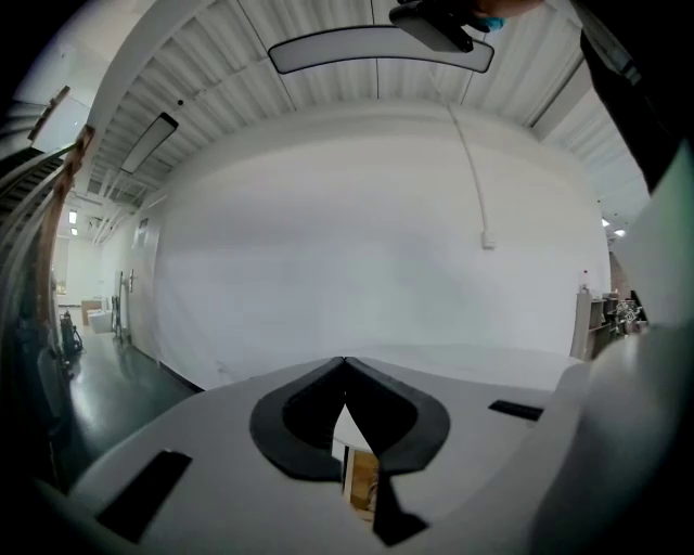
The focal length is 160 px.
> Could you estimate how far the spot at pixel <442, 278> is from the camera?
719 mm
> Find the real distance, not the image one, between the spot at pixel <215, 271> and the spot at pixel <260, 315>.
490 mm
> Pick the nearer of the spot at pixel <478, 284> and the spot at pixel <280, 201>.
The spot at pixel <478, 284>
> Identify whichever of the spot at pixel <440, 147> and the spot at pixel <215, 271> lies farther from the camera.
The spot at pixel <215, 271>
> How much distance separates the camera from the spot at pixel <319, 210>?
835 mm
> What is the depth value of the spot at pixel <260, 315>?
880 mm
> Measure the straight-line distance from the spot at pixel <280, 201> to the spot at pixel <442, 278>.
980 mm
